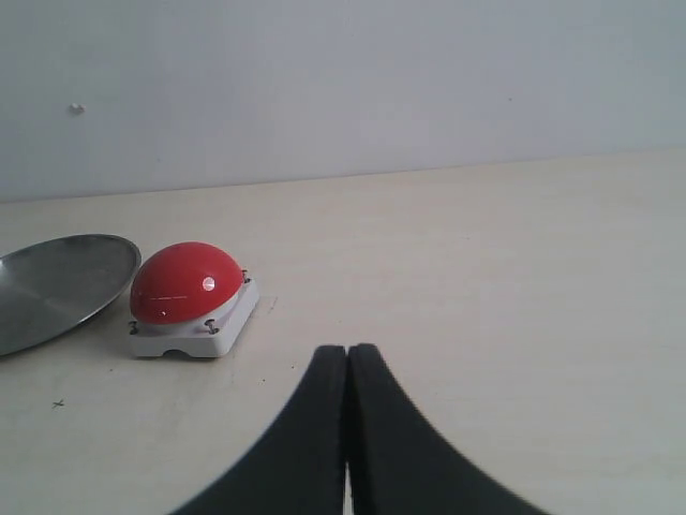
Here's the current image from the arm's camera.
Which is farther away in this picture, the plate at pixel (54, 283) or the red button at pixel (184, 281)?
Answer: The plate
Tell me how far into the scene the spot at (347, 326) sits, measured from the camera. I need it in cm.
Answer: 43.3 cm
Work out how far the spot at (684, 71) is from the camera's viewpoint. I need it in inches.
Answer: 23.6 in
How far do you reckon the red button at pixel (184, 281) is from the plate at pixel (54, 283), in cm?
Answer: 23.0 cm
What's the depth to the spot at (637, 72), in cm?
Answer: 60.6 cm
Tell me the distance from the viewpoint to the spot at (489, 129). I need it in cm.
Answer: 66.1 cm
